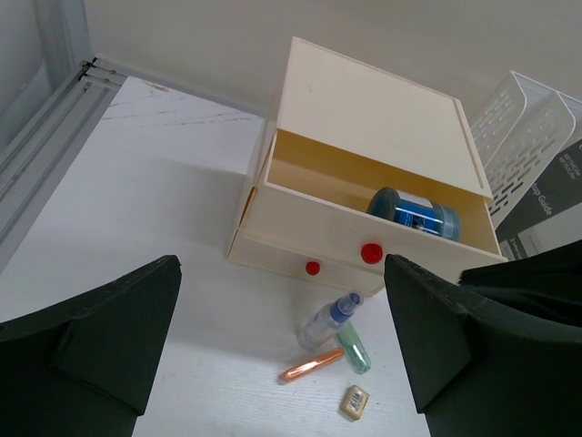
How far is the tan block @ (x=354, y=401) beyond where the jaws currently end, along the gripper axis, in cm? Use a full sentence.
Counting only the direction the gripper points, the tan block @ (x=354, y=401) is ahead of the jaw tips by 2.0 centimeters.
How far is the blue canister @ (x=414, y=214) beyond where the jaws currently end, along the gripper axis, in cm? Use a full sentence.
Counting only the direction the gripper points, the blue canister @ (x=414, y=214) is ahead of the jaw tips by 12.3 centimeters.
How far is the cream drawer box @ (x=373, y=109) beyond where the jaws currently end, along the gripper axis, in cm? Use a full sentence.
Counting only the direction the gripper points, the cream drawer box @ (x=373, y=109) is ahead of the jaw tips by 24.6 centimeters.
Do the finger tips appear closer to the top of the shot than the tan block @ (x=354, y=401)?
Yes.
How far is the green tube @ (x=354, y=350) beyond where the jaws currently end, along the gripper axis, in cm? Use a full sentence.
Counting only the direction the gripper points, the green tube @ (x=354, y=350) is ahead of the jaw tips by 8.2 centimeters.
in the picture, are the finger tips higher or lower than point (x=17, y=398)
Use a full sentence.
In the picture, the finger tips appear higher than point (x=17, y=398).
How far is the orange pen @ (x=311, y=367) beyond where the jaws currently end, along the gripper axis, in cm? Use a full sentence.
Counting only the direction the gripper points, the orange pen @ (x=311, y=367) is ahead of the jaw tips by 5.3 centimeters.
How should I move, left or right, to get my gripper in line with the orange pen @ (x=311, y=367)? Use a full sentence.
With the gripper as reference, the orange pen @ (x=311, y=367) sits to the right.
